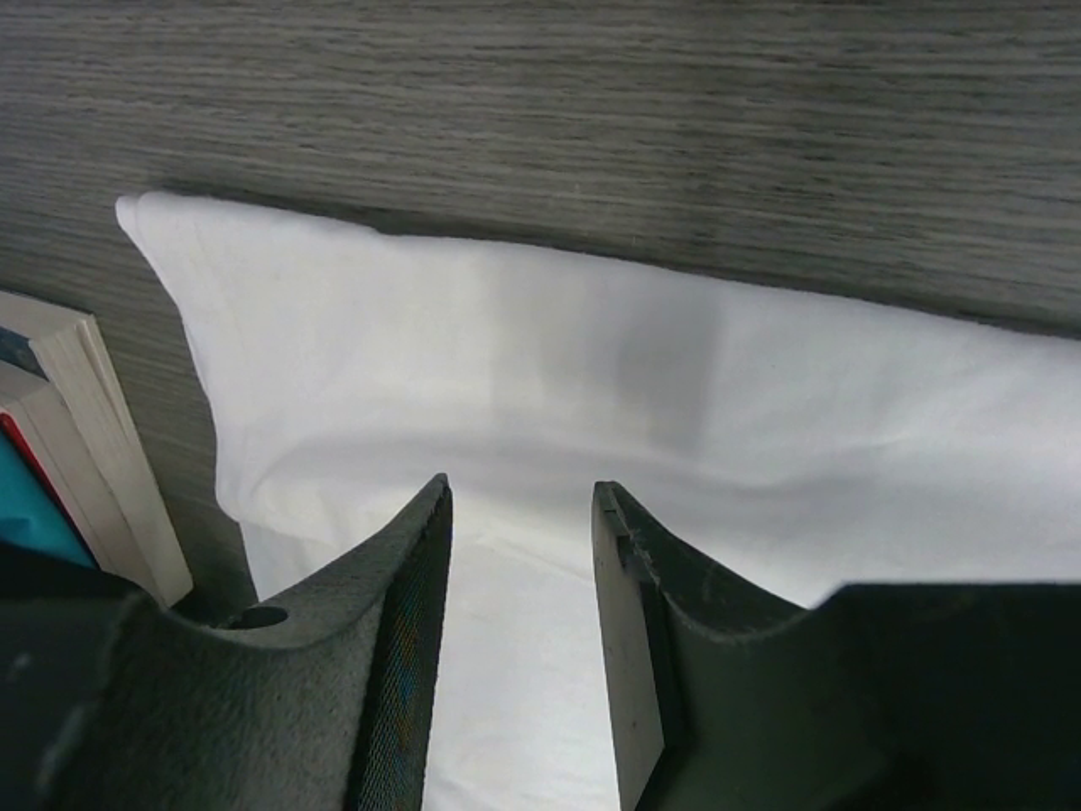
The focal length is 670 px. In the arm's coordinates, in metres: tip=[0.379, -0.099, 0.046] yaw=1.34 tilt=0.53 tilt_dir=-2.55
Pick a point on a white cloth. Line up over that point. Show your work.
White cloth: at (823, 440)
Going straight down, the gripper lands at: (575, 422)
Offset right in the picture ≈ 0.060 m
Offset up in the picture ≈ 0.011 m, after correcting for the viewing angle (in raw pixels, the point is below the landing spot)
Picture right, in the arm's axes = (cos(yaw), sin(yaw)) = (cos(1.34), sin(1.34)) = (0.229, 0.973)
Picture up, in the arm's axes = (-sin(yaw), cos(yaw)) = (-0.973, 0.229)
Move = offset right * picture right + offset up * picture up = 0.060 * (0.229, 0.973) + 0.011 * (-0.973, 0.229) = (0.003, 0.061) m
Goal = tip + move = (0.379, -0.099) + (0.003, 0.061) = (0.382, -0.038) m
Length of the move = sqrt(0.003^2 + 0.061^2) = 0.061 m
Lined up before moving (within 0.02 m)? 0.061 >= 0.02, so no
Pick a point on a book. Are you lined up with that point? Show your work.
Book: at (54, 342)
Going straight down, the gripper lands at: (575, 422)
Offset right in the picture ≈ -0.187 m
Offset up in the picture ≈ -0.004 m
Picture right, in the arm's axes = (cos(yaw), sin(yaw)) = (cos(1.34), sin(1.34)) = (0.229, 0.973)
Picture up, in the arm's axes = (-sin(yaw), cos(yaw)) = (-0.973, 0.229)
Move = offset right * picture right + offset up * picture up = -0.187 * (0.229, 0.973) + (-0.004) * (-0.973, 0.229) = (-0.039, -0.183) m
Goal = tip + move = (0.379, -0.099) + (-0.039, -0.183) = (0.340, -0.282) m
Length of the move = sqrt((-0.039)^2 + (-0.183)^2) = 0.187 m
Lined up (within 0.02 m)? 0.187 >= 0.02, so no
